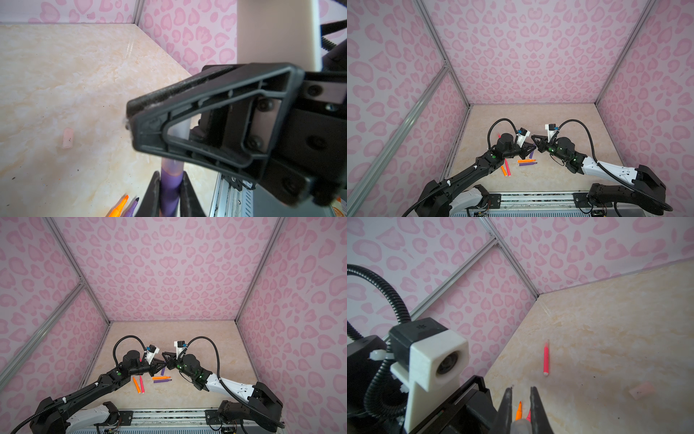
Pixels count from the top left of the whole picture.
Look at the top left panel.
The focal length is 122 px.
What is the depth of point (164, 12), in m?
0.643
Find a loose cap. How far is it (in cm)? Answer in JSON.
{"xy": [67, 138], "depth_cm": 24.9}
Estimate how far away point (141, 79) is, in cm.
45.5
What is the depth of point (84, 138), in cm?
26.3
